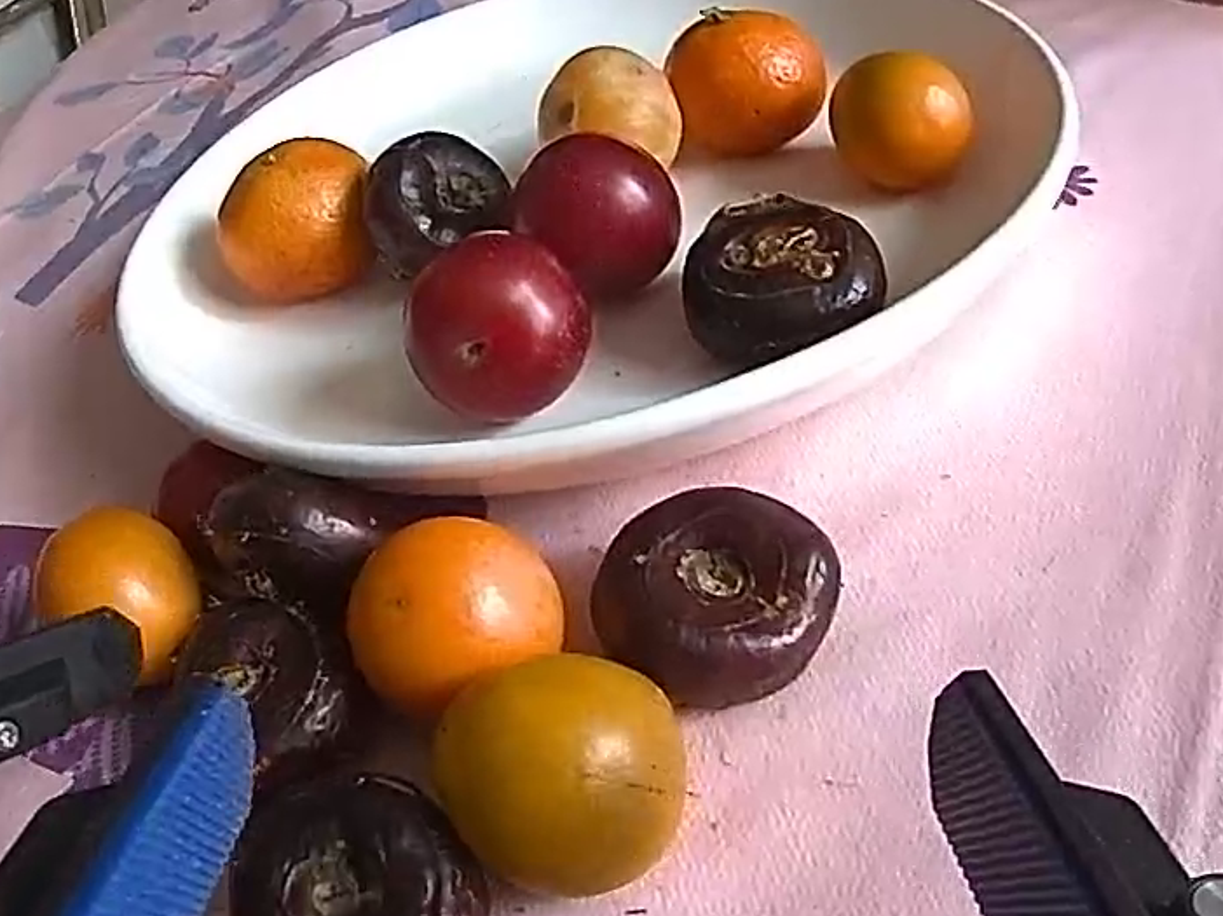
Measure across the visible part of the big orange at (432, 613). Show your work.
True span ≈ 3.6 cm
Opposite edges: (353, 655), (542, 557)
Span in the image = sqrt((542 - 353)^2 + (655 - 557)^2) = 213 px
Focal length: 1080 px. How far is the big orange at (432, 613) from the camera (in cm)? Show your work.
Distance = focal length * true span / span in the image = 1080 * 3.6 / 213 = 18.3 cm
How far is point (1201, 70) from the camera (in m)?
0.293
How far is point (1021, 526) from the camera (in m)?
0.188
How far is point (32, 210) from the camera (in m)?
0.439
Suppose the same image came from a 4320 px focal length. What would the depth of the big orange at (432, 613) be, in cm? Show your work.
Distance = focal length * true span / span in the image = 4320 * 3.6 / 213 = 73.0 cm
